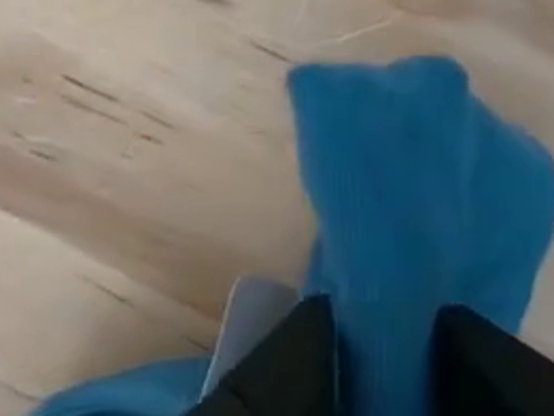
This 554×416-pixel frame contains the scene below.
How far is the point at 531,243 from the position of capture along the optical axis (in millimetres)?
116

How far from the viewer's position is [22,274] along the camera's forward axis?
0.17m

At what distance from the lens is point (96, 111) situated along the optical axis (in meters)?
0.15

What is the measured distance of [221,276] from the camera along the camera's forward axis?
0.16 metres

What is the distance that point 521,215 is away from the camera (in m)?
0.12

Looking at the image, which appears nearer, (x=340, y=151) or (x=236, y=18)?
(x=340, y=151)

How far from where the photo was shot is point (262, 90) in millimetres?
146

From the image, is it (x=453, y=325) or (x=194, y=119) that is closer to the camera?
(x=453, y=325)

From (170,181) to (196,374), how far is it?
0.147 ft

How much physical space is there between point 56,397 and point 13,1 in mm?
90

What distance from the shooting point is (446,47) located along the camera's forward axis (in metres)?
0.14

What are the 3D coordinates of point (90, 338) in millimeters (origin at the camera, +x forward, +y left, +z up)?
(168, 45, -31)

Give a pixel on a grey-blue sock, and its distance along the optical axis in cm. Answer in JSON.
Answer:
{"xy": [419, 187], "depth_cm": 10.3}

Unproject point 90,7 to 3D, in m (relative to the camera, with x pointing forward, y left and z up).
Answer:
(0.147, 0.039, 0.042)

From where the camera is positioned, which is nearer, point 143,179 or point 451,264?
point 451,264

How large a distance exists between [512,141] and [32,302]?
0.382 ft

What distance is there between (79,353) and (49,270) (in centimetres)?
2.2

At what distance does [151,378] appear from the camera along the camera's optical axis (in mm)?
160
